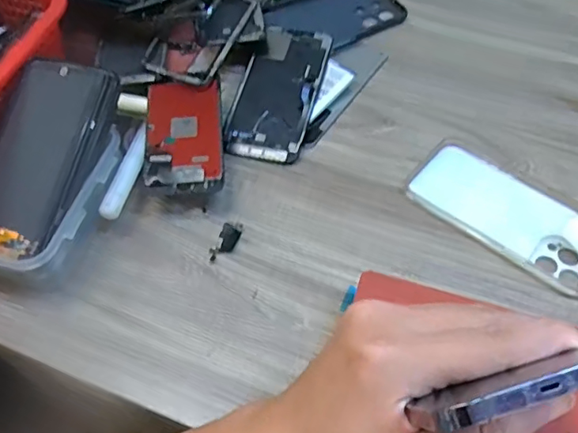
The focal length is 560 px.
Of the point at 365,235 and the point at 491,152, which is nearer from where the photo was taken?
the point at 365,235

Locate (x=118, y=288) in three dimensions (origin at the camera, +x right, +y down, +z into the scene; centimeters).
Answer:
(-12.8, 5.4, 41.9)

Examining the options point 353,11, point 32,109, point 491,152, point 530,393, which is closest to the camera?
point 530,393

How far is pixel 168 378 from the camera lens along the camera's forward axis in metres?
0.380

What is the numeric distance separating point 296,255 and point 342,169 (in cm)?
9.5

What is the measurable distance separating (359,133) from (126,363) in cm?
28.0

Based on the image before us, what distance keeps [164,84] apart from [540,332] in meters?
0.376

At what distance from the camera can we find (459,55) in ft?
1.869

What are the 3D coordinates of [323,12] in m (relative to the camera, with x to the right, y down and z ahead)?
(0.037, -0.219, 0.596)

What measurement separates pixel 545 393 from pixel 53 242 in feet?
1.058

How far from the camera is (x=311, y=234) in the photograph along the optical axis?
0.447 meters

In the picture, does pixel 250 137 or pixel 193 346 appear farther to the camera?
pixel 250 137

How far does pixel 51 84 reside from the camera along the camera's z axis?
1.376ft

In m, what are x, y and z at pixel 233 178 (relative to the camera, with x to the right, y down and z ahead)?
(-0.048, -0.033, 0.480)

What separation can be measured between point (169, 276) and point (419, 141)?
25.0 cm

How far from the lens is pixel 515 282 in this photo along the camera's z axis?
42.0cm

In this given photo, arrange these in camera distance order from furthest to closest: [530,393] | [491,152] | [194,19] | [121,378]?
[194,19] → [491,152] → [121,378] → [530,393]

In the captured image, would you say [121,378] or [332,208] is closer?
[121,378]

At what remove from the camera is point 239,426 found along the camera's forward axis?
0.282 meters

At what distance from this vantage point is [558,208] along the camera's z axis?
449 millimetres

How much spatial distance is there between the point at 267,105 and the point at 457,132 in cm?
17.5

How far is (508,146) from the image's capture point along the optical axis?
19.46 inches

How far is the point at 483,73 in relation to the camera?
556 mm
